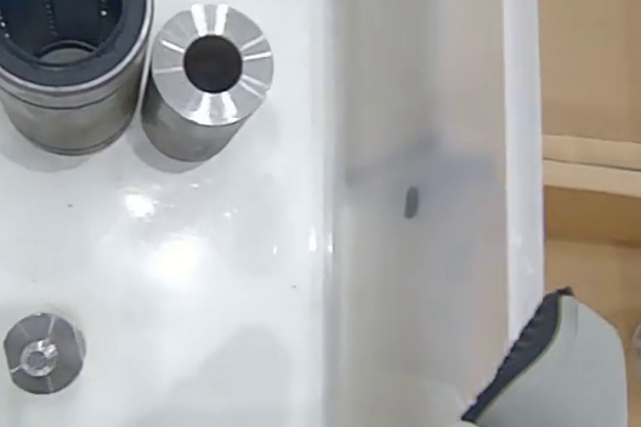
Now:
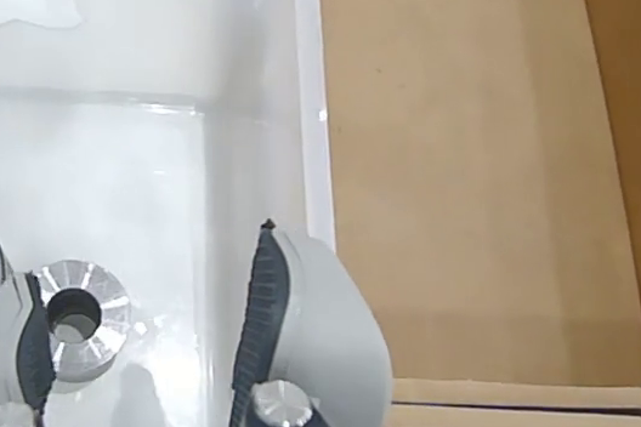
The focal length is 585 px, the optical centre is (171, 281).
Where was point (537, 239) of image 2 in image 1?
out of view
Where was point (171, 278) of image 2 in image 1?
[287, 56]
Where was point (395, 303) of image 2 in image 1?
hidden
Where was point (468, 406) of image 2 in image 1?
[621, 171]
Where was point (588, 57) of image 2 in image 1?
out of view
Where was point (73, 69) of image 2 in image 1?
out of view
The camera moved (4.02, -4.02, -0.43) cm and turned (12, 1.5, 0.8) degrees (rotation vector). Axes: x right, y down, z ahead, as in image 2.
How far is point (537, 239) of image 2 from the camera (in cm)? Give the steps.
Same point in image 1: out of view, so can't triangulate
Estimated depth ~ 27.4 cm
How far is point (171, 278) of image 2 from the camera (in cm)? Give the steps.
Same point in image 1: (287, 56)
Lens distortion: small
Without the rotation = (287, 56) rotated by (-12, -1.5, -0.8) degrees = (263, 187)
Shift in x = 263 - 171 = 92 px
Pixels from centre = 263 - 171 = 92 px
Depth = (focal length * move right - pixels from centre * move ahead) / shift = (585 * 4.02 - 92 * (-0.43)) / 92 = (2351.7 - (-39.56)) / 92 = 2391.26 / 92 = 26.0 cm
